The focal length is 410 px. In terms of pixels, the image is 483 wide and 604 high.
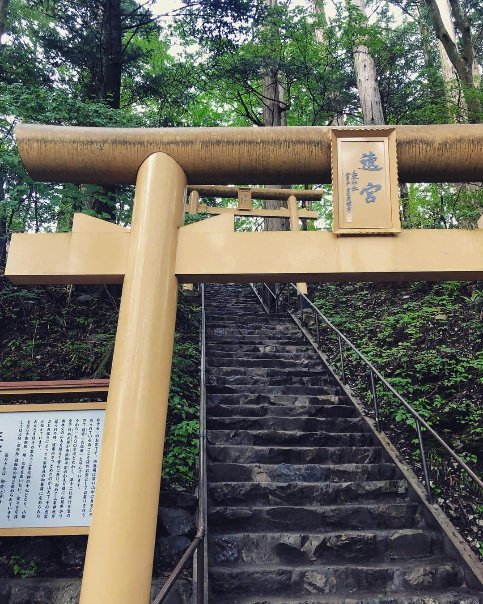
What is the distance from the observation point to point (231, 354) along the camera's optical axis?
6836mm

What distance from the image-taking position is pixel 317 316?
7512 millimetres

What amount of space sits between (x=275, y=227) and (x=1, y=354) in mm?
7901

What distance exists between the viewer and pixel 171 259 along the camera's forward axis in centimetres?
294

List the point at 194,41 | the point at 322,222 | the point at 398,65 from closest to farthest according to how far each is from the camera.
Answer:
the point at 194,41
the point at 398,65
the point at 322,222

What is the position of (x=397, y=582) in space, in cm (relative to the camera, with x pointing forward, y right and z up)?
(338, 128, -230)

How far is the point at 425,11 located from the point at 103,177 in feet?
43.3

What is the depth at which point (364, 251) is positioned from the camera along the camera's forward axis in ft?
9.91

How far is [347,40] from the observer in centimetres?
891

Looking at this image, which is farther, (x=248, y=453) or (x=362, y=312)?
(x=362, y=312)

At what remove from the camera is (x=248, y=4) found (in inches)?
306

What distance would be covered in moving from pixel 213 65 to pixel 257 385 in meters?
7.20

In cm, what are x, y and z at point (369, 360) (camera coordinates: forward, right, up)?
(634, 197, -91)

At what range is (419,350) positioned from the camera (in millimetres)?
6242

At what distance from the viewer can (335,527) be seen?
3861 mm

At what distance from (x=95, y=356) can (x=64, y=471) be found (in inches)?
85.4

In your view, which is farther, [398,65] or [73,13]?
[398,65]

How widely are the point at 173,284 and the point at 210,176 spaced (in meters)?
0.99

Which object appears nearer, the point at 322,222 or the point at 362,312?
the point at 362,312

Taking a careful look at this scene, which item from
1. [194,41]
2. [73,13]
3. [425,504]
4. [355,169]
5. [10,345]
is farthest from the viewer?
[194,41]

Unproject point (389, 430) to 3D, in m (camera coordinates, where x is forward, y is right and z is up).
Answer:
(5.08, 1.83, -1.59)

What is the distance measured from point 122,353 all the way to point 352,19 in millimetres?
9444

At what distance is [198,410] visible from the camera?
521 cm
